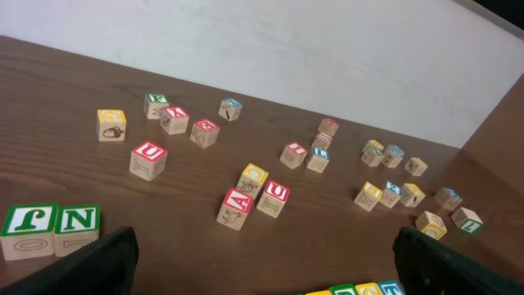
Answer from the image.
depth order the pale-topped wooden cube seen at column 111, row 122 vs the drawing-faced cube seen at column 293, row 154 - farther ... the drawing-faced cube
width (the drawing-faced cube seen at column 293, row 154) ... 34 mm
